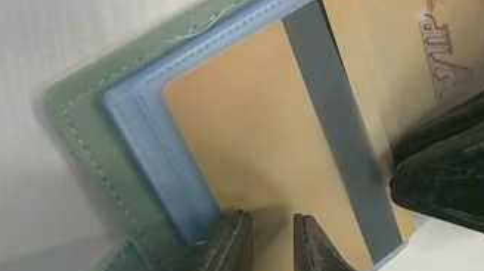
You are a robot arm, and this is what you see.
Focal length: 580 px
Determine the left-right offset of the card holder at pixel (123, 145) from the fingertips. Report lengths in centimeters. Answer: 3.4 to the left
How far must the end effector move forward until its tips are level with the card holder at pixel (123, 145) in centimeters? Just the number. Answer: 0.6
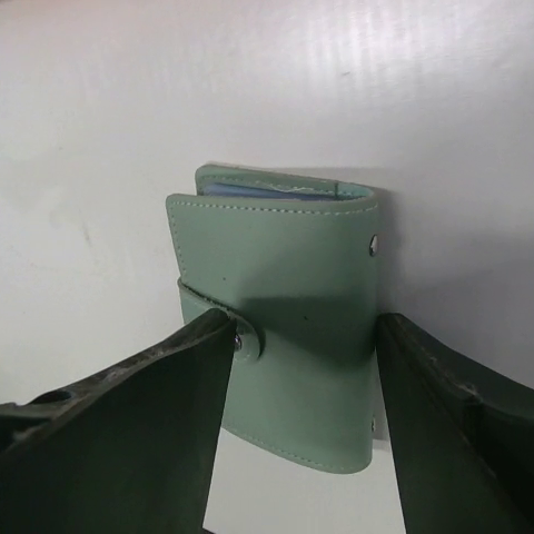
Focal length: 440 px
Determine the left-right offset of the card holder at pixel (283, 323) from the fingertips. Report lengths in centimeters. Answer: 0.7 to the left
